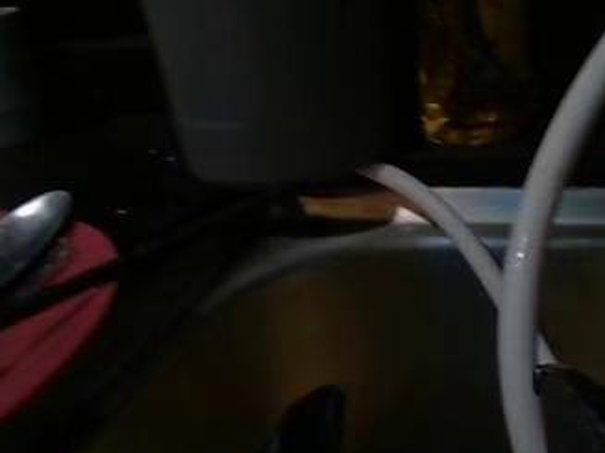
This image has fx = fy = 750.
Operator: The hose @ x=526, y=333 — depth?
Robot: 19.9 cm
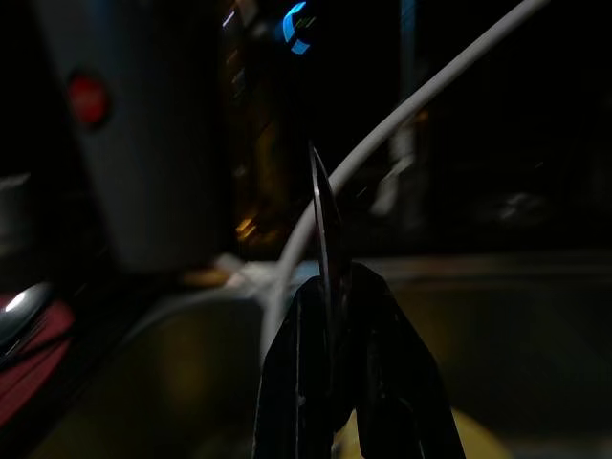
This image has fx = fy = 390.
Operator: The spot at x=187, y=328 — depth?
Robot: 34.8 cm
